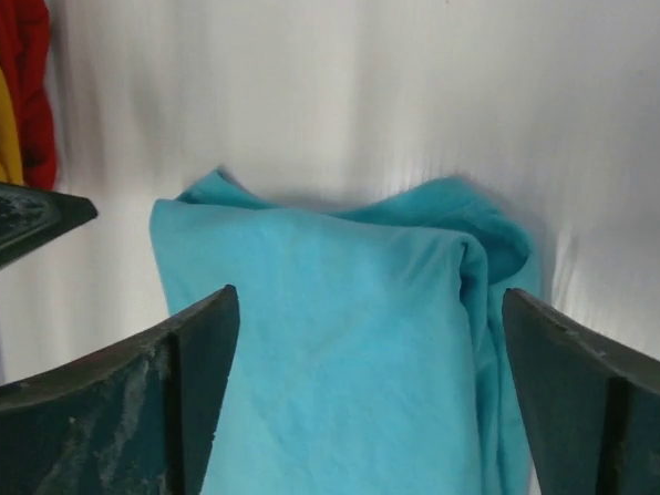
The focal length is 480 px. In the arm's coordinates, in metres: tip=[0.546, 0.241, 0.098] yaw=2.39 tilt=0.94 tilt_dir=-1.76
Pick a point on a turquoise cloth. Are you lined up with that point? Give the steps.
Turquoise cloth: pixel (370, 409)
Where the gripper would land if it went straight down: (430, 277)
Gap right in the image ≈ -0.033 m
Gap up in the image ≈ -0.065 m
Image right, in the arm's axes = (cos(yaw), sin(yaw)) = (cos(2.39), sin(2.39)) = (-0.731, 0.683)
Image up, in the arm's axes = (-sin(yaw), cos(yaw)) = (-0.683, -0.731)
Move = gap right × image right + gap up × image up = -0.033 × (-0.731, 0.683) + (-0.065) × (-0.683, -0.731) = (0.069, 0.025) m
New position = tip + move = (0.546, 0.241) + (0.069, 0.025) = (0.615, 0.266) m
Distance to move = √(0.069² + 0.025²) = 0.073 m
Lined up (within 0.02 m)? 0.073 ≥ 0.02, so no
